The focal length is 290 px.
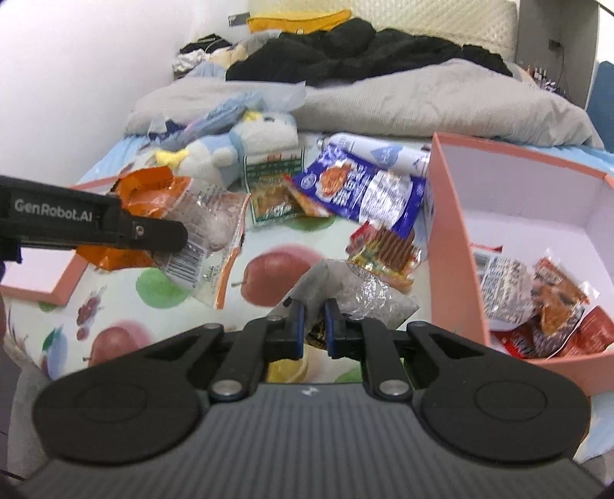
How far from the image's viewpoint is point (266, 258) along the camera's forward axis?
35.5cm

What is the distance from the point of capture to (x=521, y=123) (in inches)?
19.15

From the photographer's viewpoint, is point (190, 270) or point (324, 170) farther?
point (324, 170)

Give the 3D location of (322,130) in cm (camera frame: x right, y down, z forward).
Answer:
(2.3, -23.5, 59.5)

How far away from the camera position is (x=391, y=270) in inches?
12.59

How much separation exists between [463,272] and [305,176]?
0.962 feet

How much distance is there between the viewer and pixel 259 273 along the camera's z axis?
337mm

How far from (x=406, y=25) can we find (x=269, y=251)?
1799 mm

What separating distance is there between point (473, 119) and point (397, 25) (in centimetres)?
140.6

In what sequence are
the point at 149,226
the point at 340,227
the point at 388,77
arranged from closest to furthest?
1. the point at 149,226
2. the point at 340,227
3. the point at 388,77

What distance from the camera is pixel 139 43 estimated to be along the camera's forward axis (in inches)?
43.23

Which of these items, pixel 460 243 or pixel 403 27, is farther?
pixel 403 27

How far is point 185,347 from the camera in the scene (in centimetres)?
7.6

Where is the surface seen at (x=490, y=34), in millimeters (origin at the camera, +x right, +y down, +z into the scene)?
(1167, -1325, 1222)

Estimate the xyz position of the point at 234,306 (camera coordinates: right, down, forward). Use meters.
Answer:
(-0.086, 0.077, 0.303)

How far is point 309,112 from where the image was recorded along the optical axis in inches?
22.09

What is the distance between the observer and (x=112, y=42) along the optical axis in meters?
0.91

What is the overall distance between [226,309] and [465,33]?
200.8 centimetres

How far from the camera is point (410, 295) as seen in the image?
0.975ft

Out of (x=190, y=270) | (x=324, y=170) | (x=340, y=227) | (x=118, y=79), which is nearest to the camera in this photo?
(x=190, y=270)

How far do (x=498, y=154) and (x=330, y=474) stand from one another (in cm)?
41.2

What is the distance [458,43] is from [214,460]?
6.767ft

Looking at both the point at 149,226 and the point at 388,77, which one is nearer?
the point at 149,226
